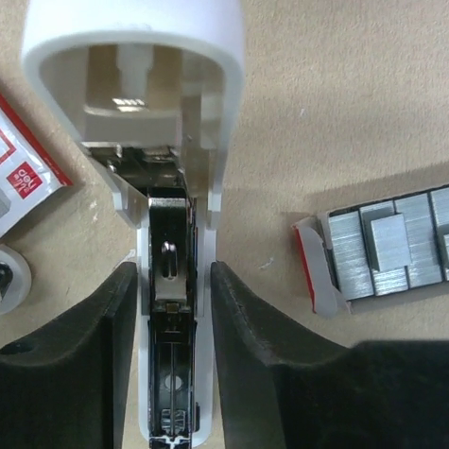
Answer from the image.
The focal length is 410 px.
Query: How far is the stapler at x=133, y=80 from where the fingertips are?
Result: About 0.103m.
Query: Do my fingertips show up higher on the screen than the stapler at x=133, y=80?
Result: No.
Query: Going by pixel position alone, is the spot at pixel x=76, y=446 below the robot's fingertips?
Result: Yes.
